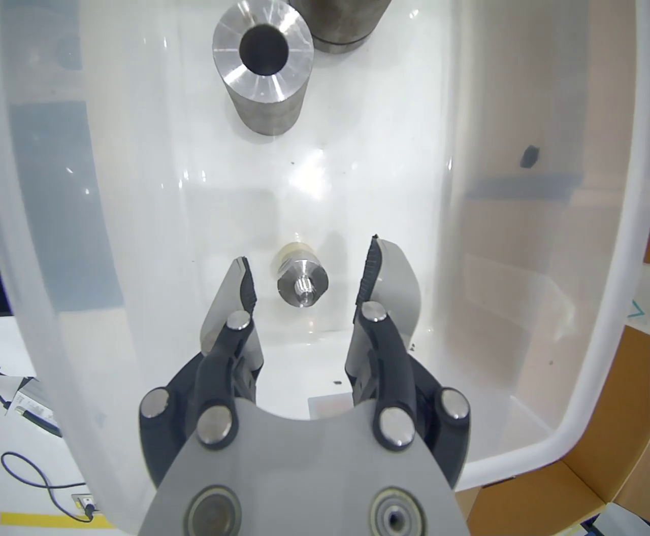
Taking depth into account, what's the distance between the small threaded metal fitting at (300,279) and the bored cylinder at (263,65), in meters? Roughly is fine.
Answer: ~0.09 m
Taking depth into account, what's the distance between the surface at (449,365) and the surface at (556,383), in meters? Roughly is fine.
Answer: ~0.08 m
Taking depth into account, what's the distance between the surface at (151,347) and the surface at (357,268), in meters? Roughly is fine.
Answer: ~0.15 m
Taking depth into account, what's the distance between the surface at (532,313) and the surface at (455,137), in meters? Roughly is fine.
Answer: ~0.11 m
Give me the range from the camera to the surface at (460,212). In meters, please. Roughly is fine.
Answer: ~0.15 m
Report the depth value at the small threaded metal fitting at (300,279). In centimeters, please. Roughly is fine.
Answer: ~12 cm
